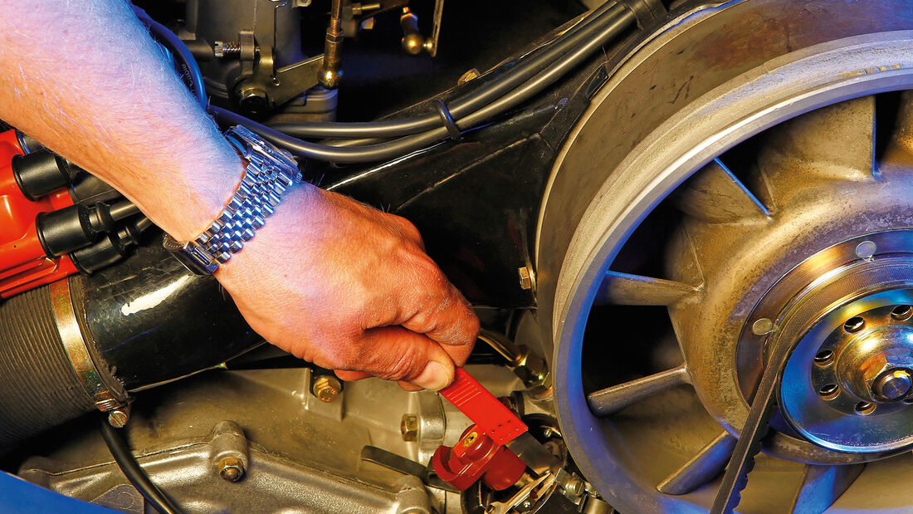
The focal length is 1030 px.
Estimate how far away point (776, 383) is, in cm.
40.4
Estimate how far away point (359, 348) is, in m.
0.43
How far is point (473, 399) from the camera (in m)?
0.49
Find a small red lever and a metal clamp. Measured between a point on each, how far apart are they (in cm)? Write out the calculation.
Small red lever: at (483, 408), depth ≈ 49.7 cm
Metal clamp: at (85, 357), depth ≈ 50.2 cm
Offset in the image plane ≈ 19.4 cm
Depth offset = 50.2 - 49.7 = 0.5 cm
Total distance = √(offset in the image plane² + depth offset²) = √(19.4² + 0.5²) = 19.4 cm
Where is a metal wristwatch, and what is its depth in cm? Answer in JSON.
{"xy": [242, 203], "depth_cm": 39.4}
